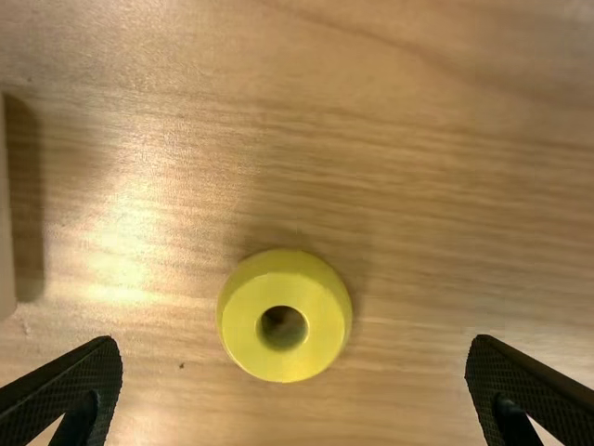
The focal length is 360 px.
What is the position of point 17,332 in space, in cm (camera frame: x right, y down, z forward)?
(-11.5, 4.5, 14.9)

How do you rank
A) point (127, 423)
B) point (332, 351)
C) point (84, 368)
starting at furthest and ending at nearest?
point (127, 423) → point (332, 351) → point (84, 368)

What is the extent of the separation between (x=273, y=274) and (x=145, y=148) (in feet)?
0.214

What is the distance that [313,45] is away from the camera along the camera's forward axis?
0.397 feet

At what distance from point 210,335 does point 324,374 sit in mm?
51

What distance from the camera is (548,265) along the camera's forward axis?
13.9 centimetres

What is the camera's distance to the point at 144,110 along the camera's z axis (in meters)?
0.127

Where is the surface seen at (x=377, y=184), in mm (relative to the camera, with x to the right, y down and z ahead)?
(32, -15, 132)

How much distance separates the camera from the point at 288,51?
0.121 meters

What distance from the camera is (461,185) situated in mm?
132

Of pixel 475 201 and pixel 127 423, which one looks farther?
pixel 127 423

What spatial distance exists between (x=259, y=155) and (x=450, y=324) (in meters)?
0.102

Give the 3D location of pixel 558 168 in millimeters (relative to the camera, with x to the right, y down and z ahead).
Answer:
(97, -21, 130)

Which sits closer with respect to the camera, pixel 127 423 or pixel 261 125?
pixel 261 125

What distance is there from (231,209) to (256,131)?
0.030 m

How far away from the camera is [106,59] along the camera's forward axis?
0.123 meters

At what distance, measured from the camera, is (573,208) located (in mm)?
134

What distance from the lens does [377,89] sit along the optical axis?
0.124 metres

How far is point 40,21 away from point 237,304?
0.381ft

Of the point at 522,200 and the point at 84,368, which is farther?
the point at 522,200

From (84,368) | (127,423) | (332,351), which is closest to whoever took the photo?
(84,368)

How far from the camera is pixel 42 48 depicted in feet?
0.400

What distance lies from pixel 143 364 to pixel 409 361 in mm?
112
